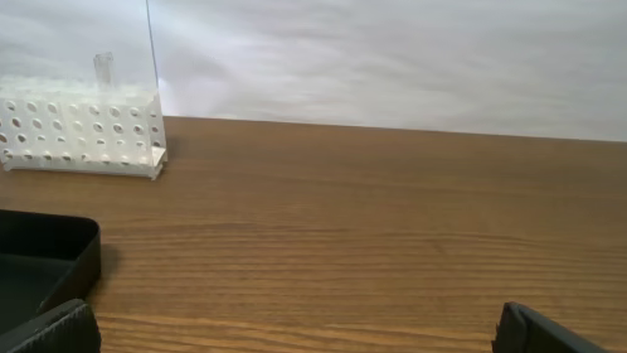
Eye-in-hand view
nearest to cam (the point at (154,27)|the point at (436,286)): the point at (436,286)
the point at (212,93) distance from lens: 61.4 centimeters
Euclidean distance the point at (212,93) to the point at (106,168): 20.6 centimeters
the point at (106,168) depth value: 46.5 centimeters
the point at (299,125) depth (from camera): 62.8 centimeters
